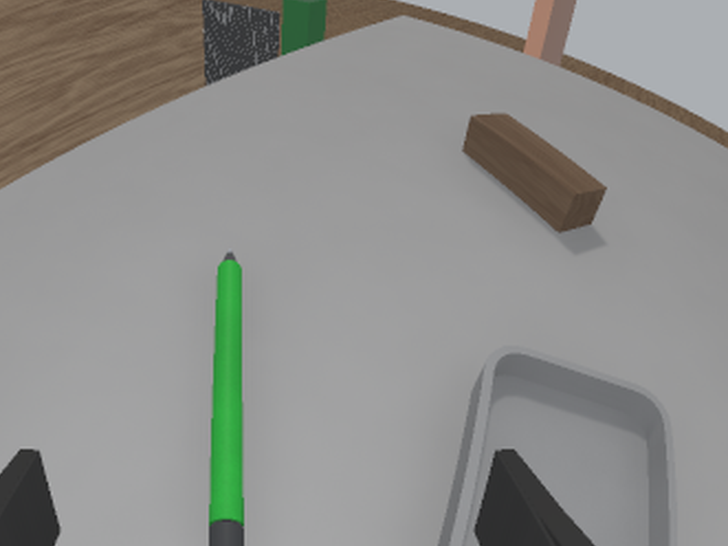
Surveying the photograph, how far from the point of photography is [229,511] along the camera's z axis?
0.132 m

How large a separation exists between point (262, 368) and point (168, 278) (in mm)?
60

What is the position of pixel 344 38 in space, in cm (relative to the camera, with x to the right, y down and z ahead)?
(-1.2, -22.0, 48.0)

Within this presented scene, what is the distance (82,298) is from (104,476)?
82mm

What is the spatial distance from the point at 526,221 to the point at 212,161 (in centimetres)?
17.0

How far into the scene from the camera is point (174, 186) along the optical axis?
0.850 ft

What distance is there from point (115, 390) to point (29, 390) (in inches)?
1.26

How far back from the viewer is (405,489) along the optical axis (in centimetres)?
15.6

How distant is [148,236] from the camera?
0.227 metres

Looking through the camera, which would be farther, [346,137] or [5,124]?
[5,124]

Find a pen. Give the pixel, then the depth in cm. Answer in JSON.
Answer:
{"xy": [227, 426], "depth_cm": 15.2}

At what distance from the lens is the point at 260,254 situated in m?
0.228

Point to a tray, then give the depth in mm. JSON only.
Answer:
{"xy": [590, 474], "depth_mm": 166}

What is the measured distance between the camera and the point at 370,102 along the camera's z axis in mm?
366

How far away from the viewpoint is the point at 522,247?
261 millimetres

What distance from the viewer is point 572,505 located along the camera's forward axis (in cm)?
15.6

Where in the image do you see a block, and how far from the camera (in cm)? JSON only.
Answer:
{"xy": [533, 170], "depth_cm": 28.2}

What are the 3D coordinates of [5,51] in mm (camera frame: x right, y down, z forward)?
(-385, -263, 478)
